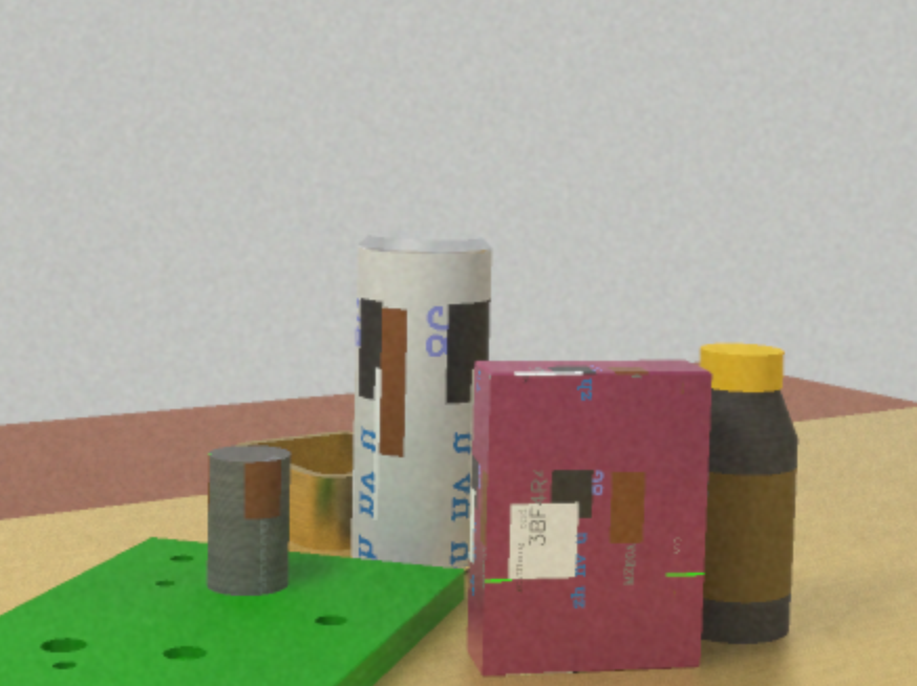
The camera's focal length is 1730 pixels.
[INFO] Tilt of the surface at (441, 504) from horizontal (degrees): 90
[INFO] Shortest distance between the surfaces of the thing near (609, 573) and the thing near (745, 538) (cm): 1.1
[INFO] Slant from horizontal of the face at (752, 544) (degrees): 90
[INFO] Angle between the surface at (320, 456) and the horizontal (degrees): 90
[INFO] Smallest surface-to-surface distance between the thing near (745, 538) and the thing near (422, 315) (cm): 8.8
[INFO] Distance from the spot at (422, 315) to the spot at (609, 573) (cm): 13.9
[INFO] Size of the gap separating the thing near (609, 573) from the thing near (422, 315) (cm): 8.3
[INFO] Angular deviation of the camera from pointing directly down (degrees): 82
